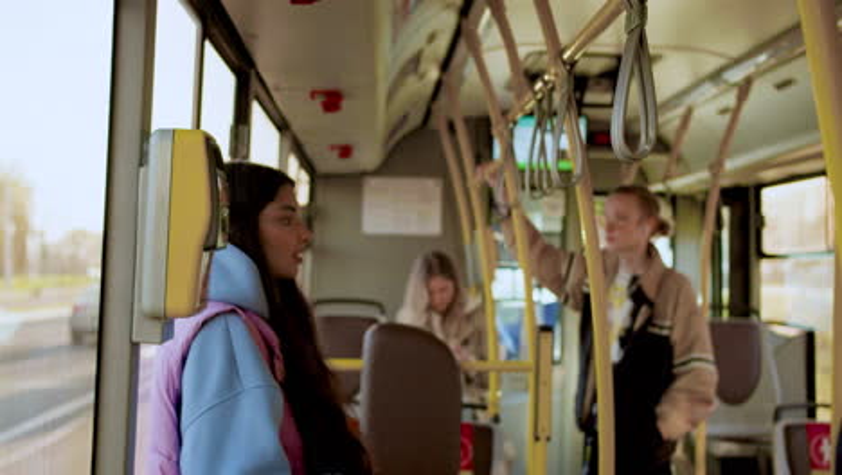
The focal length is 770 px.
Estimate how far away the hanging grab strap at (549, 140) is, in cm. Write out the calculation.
Edge pixels: (567, 68), (549, 192)
True size ≈ 33.3 cm
Size in pixels = √((567 − 549)² + (192 − 68)²) = 125 px
Depth = focal length × true size ÷ size in pixels = 770 × 33.3 ÷ 125 = 205.1 cm
